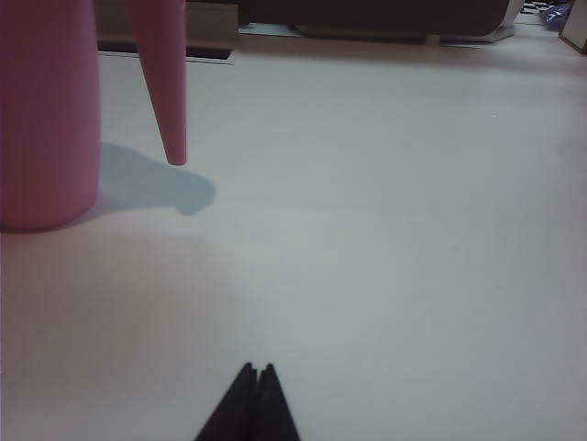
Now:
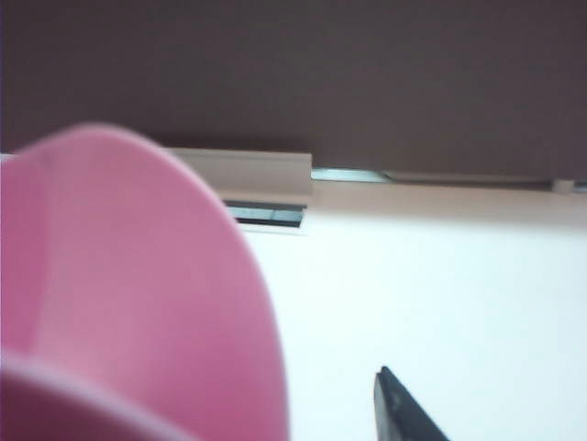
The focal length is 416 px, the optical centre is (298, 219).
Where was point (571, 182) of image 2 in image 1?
[438, 37]
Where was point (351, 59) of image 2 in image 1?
out of view
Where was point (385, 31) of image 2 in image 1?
out of view
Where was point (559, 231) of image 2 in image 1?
[417, 66]
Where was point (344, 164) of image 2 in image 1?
[265, 17]
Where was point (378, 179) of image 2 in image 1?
[295, 35]
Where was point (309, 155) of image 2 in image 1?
[236, 6]
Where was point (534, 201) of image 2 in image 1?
[408, 51]
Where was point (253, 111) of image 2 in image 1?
out of view
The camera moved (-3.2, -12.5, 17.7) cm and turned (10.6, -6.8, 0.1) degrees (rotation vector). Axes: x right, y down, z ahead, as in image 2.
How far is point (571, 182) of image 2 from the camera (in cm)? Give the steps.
Same point in image 1: (438, 37)
Lens distortion: small
With the camera's turn undone = (438, 37) rotated by (-10.6, 6.8, -0.1) degrees = (485, 116)
Parallax in x = 485 - 571 = -86 px
Pixels from centre = 485 - 298 = 187 px
Depth = (focal length * move right - pixels from centre * move ahead) / parallax = (416 * (-3.2) - 187 * 17.7) / (-86) = (-1331.2 - 3309.9) / (-86) = -4641.1 / (-86) = 54.0 cm
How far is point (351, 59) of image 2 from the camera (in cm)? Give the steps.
Same point in image 1: out of view, so can't triangulate
Depth: about 49.4 cm
